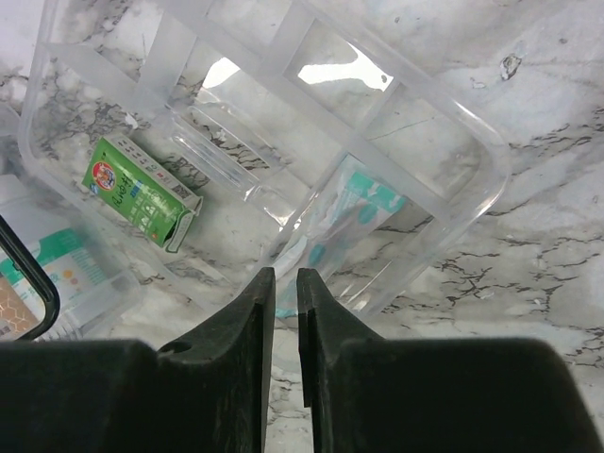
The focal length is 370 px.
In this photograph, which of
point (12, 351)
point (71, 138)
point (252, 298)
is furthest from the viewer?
point (71, 138)

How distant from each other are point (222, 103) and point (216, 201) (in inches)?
2.06

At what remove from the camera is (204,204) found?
0.682ft

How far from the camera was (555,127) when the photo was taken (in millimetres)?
144

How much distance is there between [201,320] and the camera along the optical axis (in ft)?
0.795

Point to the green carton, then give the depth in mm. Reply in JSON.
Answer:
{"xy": [137, 192], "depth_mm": 189}

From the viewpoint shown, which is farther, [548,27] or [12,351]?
[548,27]

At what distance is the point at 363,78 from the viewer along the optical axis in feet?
0.522

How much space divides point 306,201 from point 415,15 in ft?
0.305

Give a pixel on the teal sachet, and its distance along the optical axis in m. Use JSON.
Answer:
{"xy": [354, 212], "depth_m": 0.167}

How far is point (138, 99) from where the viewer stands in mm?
197

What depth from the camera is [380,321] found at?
200 mm

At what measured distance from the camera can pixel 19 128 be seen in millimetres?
230

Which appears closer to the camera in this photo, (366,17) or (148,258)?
(366,17)

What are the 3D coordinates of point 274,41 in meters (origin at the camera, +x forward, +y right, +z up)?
(0.165, -0.013, 0.083)

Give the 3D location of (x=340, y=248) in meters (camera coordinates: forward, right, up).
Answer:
(0.178, 0.017, -0.010)

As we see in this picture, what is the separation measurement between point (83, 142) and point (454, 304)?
227 mm

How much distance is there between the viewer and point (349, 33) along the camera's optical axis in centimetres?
15.4

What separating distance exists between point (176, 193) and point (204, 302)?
0.078m
